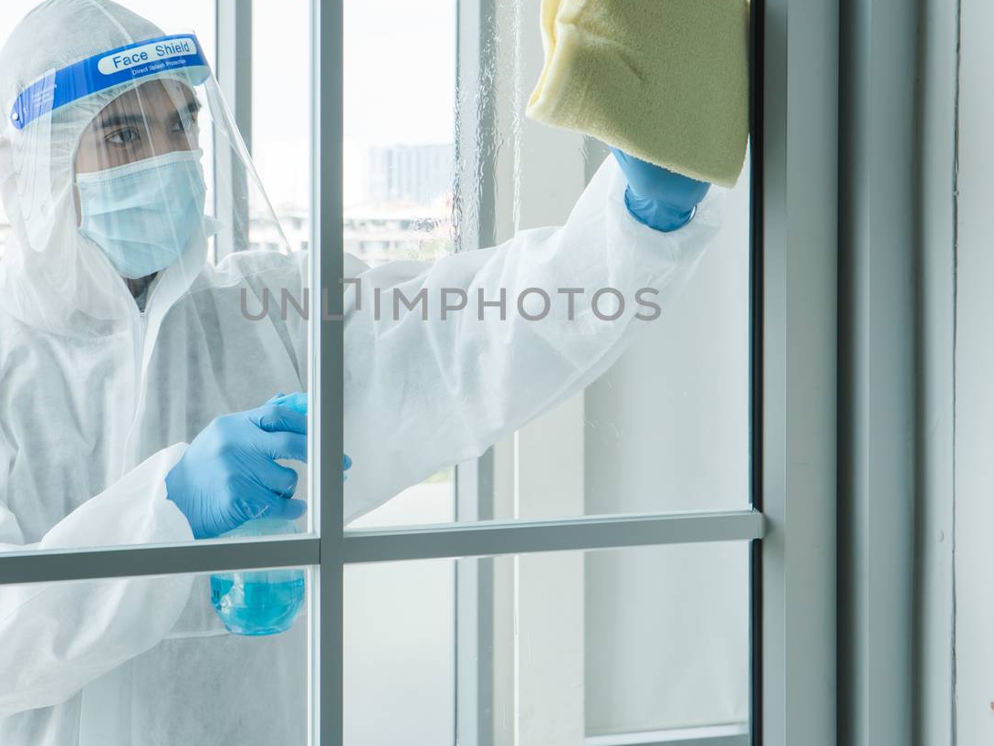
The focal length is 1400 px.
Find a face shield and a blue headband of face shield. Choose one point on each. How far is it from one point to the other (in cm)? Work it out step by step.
Face shield: pixel (130, 173), depth ≈ 137.0 cm
Blue headband of face shield: pixel (110, 75), depth ≈ 134.4 cm
Offset in the image plane ≈ 9.4 cm
Depth offset = 137.0 - 134.4 = 2.6 cm
Total distance = sqrt(offset in the image plane^2 + depth offset^2) = sqrt(9.4^2 + 2.6^2) = 9.8 cm
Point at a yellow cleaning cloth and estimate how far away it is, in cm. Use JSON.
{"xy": [648, 53], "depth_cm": 133.7}
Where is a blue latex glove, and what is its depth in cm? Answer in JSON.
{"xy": [242, 467], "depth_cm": 132.0}
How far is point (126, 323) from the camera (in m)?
1.386
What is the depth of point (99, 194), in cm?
137.7
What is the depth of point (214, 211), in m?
1.366
